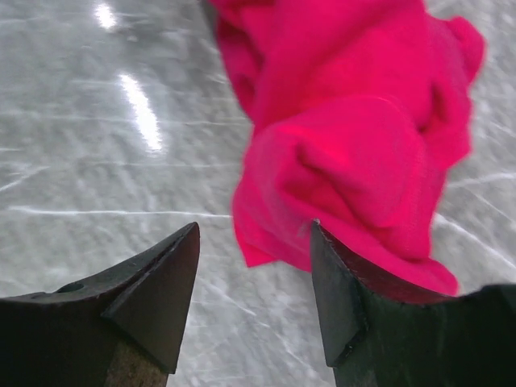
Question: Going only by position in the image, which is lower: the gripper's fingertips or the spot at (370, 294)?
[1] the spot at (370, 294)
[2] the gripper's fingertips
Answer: 1

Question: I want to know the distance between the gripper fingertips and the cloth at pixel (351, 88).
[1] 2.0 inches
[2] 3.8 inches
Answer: 2

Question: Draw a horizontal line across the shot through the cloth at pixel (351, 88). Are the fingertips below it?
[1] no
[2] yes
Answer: 2

